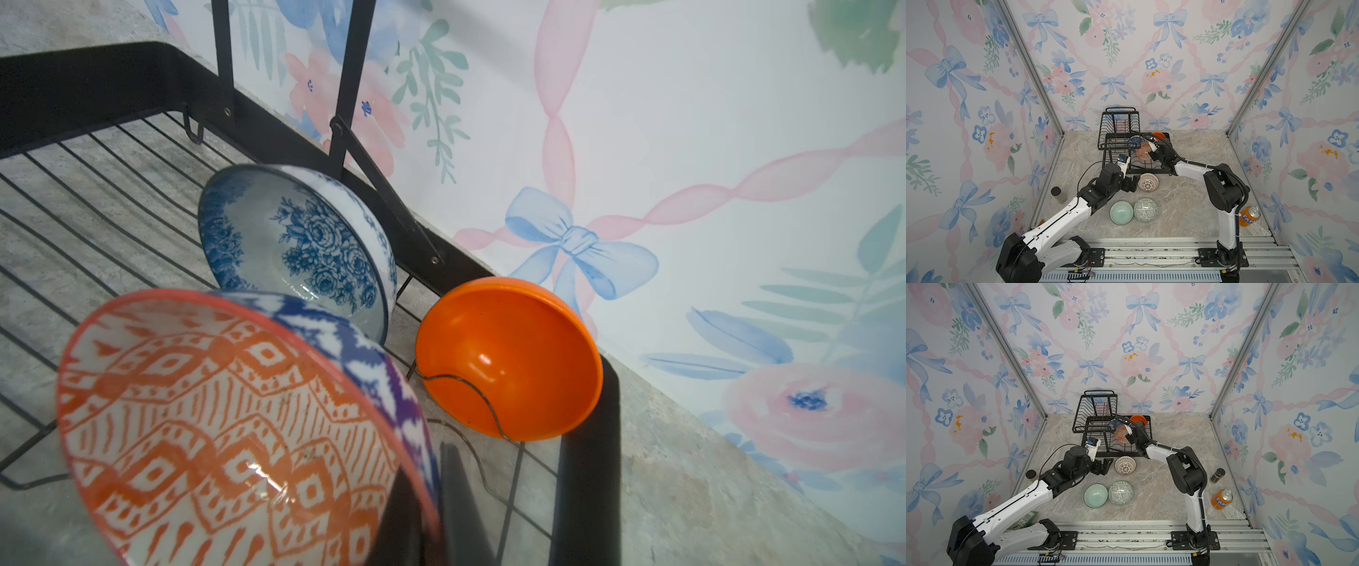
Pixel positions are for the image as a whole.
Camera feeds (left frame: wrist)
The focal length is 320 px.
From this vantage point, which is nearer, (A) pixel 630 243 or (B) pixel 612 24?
(B) pixel 612 24

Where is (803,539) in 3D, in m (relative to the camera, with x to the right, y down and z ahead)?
(0.365, 0.234, 0.309)

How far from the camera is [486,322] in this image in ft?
0.656

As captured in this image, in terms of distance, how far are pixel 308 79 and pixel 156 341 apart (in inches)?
12.31

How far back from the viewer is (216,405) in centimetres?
12.2

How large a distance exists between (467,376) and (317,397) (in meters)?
0.121

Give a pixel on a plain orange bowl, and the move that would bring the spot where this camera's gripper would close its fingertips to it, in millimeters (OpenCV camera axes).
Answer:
[509, 357], offset (55, -4, 117)

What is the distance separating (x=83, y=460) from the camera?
9.7 centimetres

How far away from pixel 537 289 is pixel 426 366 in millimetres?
89

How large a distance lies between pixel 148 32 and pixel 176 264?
30.0cm

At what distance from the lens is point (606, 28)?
213 millimetres

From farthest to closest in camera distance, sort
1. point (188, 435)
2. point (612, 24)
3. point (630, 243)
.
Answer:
point (630, 243) → point (612, 24) → point (188, 435)

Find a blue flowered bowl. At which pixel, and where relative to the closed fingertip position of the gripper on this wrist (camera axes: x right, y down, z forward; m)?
(304, 246), offset (-0.082, -0.074, 0.117)

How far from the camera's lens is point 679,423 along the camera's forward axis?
0.331 meters

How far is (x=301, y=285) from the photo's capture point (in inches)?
8.59

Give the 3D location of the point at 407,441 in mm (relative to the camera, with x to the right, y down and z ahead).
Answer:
(-5, 31, 65)

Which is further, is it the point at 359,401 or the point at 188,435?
the point at 188,435

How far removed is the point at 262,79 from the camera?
346mm

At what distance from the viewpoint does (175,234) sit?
228 mm
